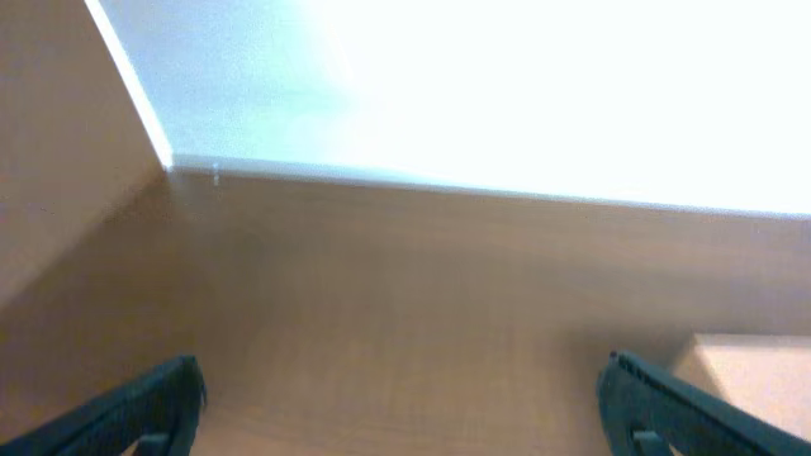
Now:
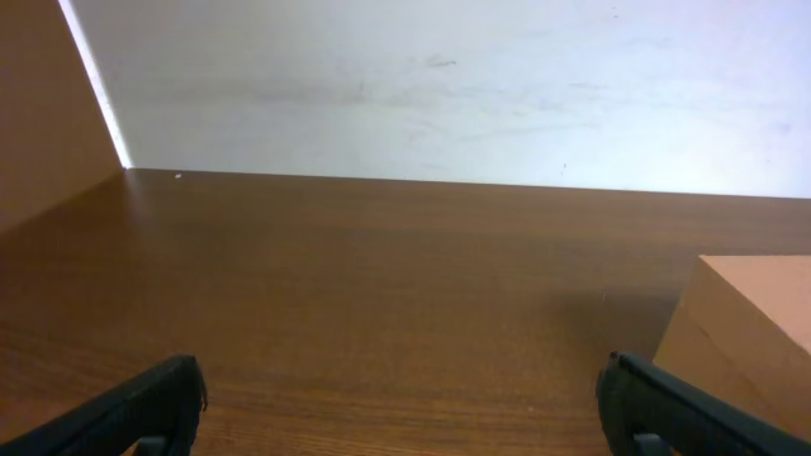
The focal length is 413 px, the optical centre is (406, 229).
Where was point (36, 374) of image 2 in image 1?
hidden
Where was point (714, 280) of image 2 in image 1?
[705, 361]
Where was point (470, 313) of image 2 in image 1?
[491, 340]
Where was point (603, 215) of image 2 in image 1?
[625, 223]
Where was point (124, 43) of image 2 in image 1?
[156, 41]
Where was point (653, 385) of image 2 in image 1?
on the gripper
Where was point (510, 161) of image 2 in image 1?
[537, 159]
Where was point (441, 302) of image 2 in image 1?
[465, 326]
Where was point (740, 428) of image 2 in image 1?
on the gripper
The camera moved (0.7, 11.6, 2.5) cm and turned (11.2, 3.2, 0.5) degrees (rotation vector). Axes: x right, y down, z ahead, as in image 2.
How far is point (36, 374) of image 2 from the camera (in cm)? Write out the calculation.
In image 1: hidden, so can't triangulate
Estimated depth ≈ 30.7 cm
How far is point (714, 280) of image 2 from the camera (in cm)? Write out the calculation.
In image 1: (705, 361)
Lens distortion: small
With the camera's turn undone = (705, 361) rotated by (-11.2, -3.2, -0.5) degrees = (696, 447)
Disparity in y = 447 − 280 = 167 px
Pixels from centre = 447 − 229 = 218 px
Depth = (focal length × move down − pixels from centre × move ahead) / disparity = (413 × 11.6 − 218 × 2.5) / 167 = (4790.8 − 545) / 167 = 4245.8 / 167 = 25.4 cm
